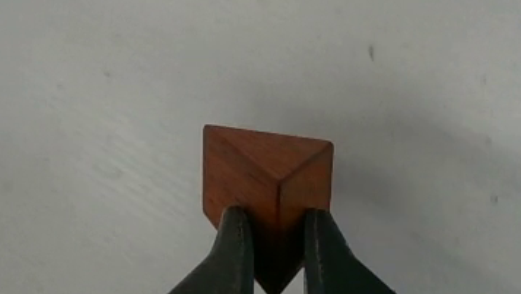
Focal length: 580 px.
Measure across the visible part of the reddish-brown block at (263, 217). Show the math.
Physical size ~ 3.8 cm
Edges: (260, 283), (268, 133)
Size in the image = sqrt((268 - 260)**2 + (283 - 133)**2) = 150 px
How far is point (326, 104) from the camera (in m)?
0.194
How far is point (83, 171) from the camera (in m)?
0.214
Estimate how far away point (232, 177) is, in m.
0.146
